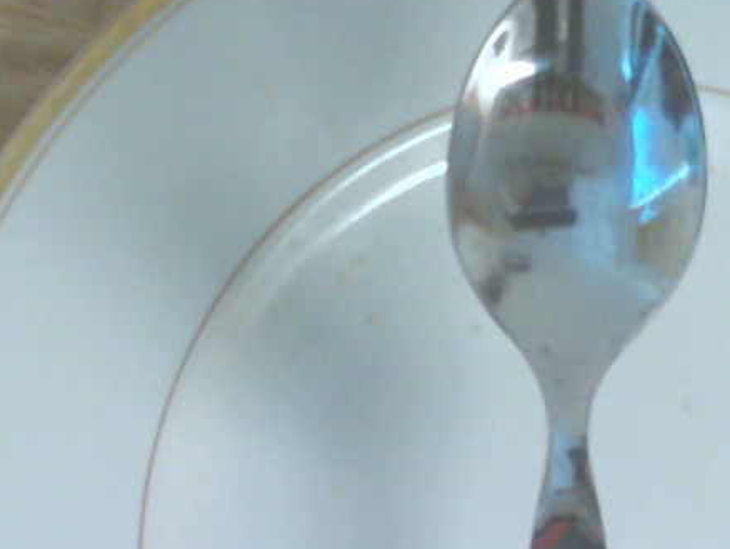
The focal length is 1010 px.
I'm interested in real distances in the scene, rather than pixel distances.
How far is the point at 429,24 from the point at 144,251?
0.193ft

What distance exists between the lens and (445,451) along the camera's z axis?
0.17 metres

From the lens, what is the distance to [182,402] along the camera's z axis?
16.9 centimetres

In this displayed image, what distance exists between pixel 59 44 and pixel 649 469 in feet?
0.41

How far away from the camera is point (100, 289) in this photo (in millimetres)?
161

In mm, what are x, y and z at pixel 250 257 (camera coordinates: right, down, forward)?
(-19, -3, 171)

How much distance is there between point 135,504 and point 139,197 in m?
0.05

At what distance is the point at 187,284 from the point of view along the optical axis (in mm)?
166

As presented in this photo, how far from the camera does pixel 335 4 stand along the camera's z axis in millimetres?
160

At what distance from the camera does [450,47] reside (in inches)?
6.55

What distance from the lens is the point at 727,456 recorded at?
6.89 inches

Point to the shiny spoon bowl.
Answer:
(579, 154)

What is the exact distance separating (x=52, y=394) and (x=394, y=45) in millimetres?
78

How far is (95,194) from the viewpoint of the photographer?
0.520ft

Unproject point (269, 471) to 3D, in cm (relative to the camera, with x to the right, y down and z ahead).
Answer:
(-1.6, 3.4, 17.2)
